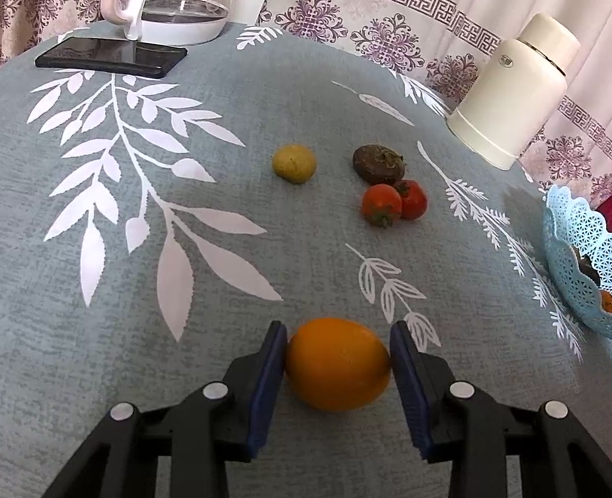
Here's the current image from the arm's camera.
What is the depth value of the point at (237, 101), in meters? 0.256 meters
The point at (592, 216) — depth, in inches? 11.7 inches
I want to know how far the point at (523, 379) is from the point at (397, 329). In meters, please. 0.132 meters
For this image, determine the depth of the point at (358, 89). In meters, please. 0.368 meters
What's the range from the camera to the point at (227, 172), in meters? 0.194 meters
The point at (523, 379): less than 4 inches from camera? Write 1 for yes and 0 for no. 0
